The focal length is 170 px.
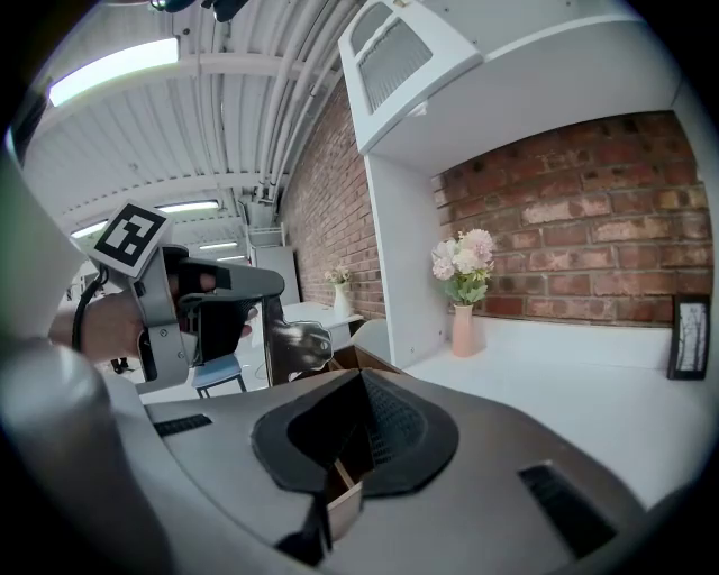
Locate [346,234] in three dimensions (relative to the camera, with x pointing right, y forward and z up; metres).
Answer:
(-0.098, 1.056, 0.336)

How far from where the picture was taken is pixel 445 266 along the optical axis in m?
0.294

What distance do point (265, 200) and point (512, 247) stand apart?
3328 mm

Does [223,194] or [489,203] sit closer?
[489,203]

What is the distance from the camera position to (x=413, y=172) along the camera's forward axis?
405mm

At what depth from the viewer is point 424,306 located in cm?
41.5

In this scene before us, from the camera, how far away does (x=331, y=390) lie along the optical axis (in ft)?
0.262

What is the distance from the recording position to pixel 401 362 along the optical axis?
378mm

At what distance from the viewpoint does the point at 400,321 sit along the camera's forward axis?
36.9cm

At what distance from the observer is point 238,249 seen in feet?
13.040

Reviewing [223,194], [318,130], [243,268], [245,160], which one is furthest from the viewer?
[223,194]

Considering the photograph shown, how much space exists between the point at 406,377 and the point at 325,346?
111 mm

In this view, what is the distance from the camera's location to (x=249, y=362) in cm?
205.2

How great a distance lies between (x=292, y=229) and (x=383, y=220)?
91.50 inches

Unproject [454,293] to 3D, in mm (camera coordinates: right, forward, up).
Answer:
(211, 360, -16)

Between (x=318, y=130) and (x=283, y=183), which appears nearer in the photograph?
(x=318, y=130)

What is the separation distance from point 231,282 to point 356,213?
35.43 inches

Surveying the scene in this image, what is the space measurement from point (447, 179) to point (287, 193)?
8.858 feet

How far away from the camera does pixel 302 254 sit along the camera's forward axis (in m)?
2.023

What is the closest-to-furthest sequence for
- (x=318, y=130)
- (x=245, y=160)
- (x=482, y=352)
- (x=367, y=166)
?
(x=367, y=166)
(x=482, y=352)
(x=318, y=130)
(x=245, y=160)

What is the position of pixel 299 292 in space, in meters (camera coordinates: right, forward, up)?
(-0.890, 2.333, -0.084)

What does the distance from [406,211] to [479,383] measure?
16.02 inches

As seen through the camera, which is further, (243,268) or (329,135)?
(329,135)
